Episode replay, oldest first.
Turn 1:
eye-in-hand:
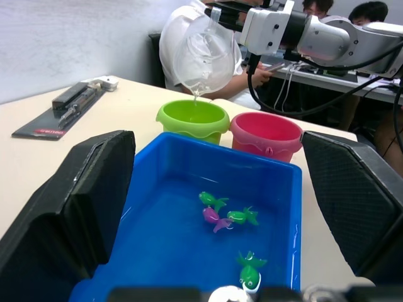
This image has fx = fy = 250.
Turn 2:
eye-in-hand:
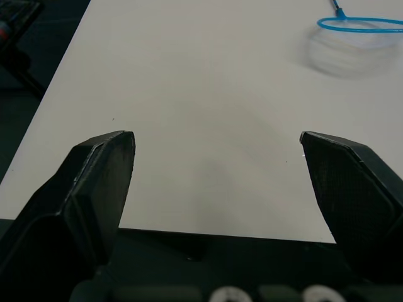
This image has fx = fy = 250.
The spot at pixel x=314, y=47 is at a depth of 20.3 cm.
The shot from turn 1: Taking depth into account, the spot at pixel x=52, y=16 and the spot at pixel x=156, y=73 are 49.4 cm apart.
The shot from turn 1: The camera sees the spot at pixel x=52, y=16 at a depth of 66.5 cm.
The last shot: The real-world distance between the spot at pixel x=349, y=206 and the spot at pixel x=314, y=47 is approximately 17.7 cm.
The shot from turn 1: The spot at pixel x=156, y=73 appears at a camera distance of 111.4 cm.
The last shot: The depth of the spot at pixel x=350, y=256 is 6.8 cm.
